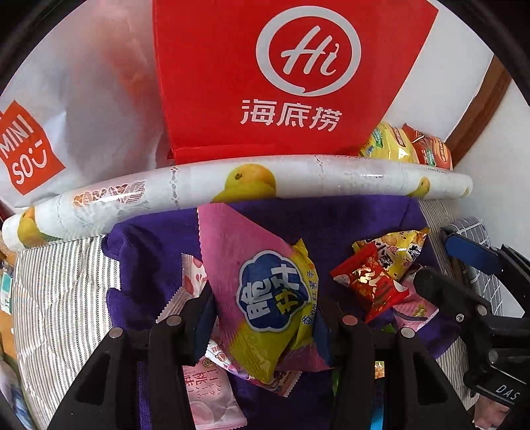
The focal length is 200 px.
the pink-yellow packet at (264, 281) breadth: 5.2 cm
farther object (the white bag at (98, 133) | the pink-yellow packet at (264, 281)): The white bag
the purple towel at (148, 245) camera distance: 15.1 cm
